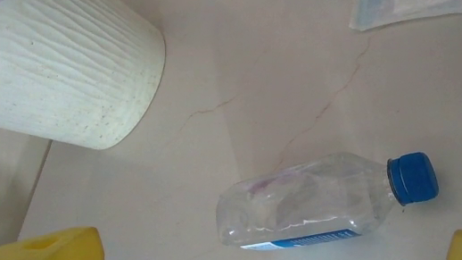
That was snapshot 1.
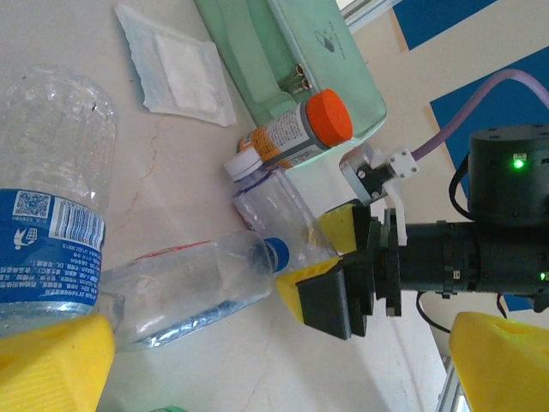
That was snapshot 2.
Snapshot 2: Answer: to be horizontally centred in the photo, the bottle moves right.
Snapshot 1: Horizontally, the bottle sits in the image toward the right.
